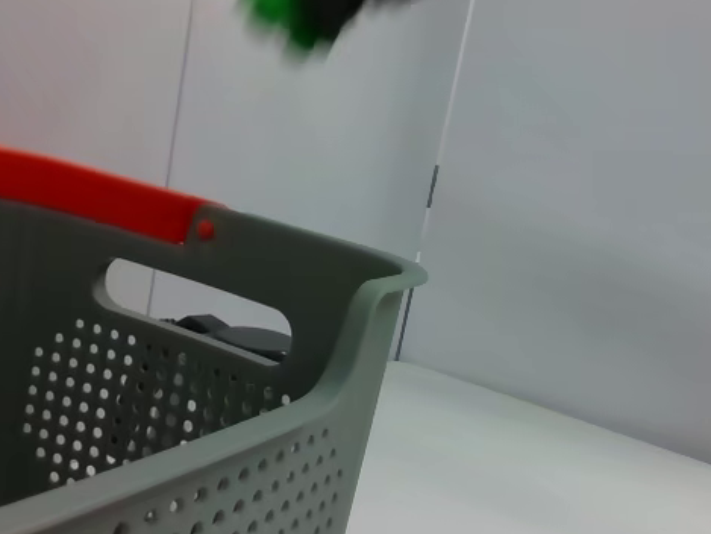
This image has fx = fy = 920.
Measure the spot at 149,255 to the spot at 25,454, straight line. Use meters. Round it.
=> About 0.12 meters
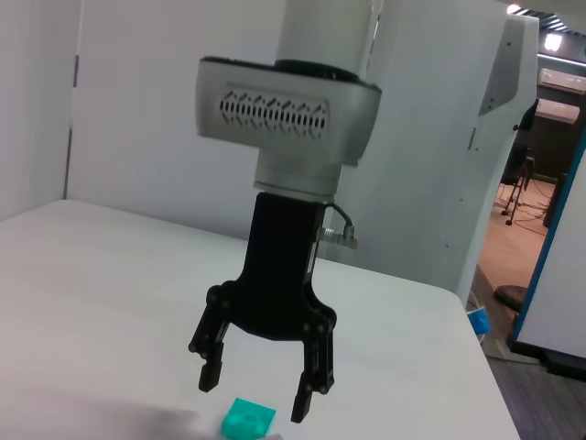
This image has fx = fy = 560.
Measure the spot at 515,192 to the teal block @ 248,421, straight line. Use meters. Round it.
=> About 5.99 meters
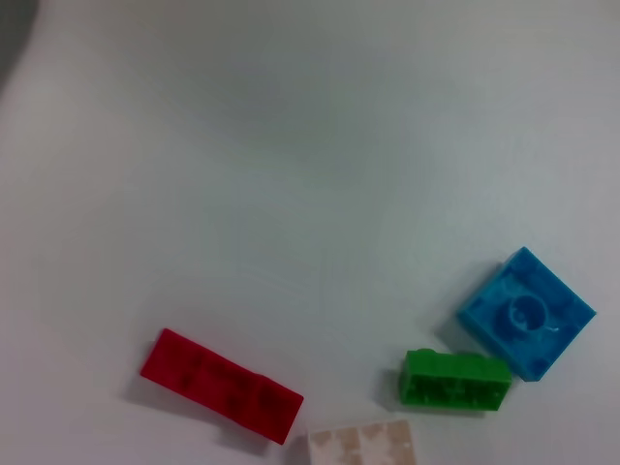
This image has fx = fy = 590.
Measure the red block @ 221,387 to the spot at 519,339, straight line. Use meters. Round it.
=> About 0.10 meters
